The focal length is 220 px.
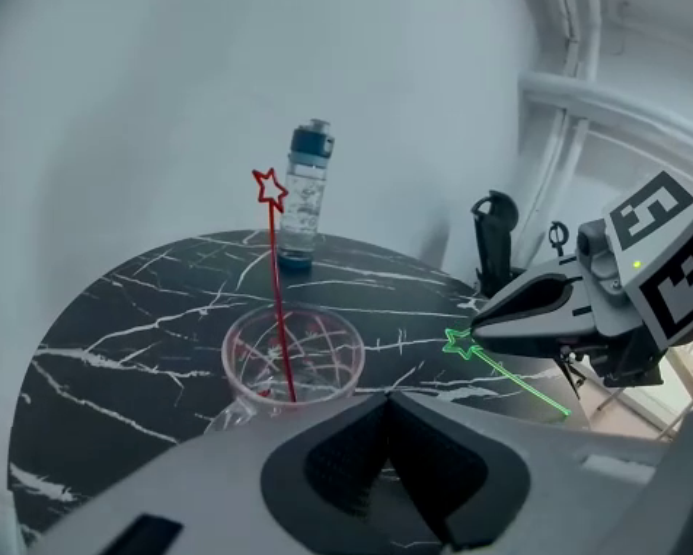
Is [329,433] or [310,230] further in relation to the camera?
[310,230]

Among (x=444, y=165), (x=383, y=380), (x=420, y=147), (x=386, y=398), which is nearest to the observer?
(x=386, y=398)

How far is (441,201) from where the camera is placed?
1165 mm

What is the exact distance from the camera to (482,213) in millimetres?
884

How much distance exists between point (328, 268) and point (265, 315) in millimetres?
285

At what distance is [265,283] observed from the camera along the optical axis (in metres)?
0.361

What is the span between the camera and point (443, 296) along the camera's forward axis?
0.440 meters

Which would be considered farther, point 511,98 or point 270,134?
point 511,98

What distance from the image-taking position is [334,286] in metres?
0.392

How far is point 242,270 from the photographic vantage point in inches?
15.01

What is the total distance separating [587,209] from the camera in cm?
105.3

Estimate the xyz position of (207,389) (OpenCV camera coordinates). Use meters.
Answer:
(-0.130, 0.100, 0.178)

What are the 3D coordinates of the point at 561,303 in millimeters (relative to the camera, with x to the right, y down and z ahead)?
(151, 19, 111)

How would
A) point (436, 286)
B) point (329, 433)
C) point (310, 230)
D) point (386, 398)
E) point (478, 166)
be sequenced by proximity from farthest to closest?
point (478, 166), point (436, 286), point (310, 230), point (386, 398), point (329, 433)

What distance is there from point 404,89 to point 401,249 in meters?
0.763

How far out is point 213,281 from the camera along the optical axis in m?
0.332

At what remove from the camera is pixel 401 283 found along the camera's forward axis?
46.0cm

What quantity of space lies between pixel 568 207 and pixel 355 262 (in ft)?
6.216

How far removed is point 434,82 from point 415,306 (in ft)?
3.314

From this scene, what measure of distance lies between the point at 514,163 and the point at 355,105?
1685 millimetres

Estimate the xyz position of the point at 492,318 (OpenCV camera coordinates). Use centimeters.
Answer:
(12.8, 3.7, 16.5)

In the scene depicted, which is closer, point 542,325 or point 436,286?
point 542,325

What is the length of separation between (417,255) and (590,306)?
1.227 meters
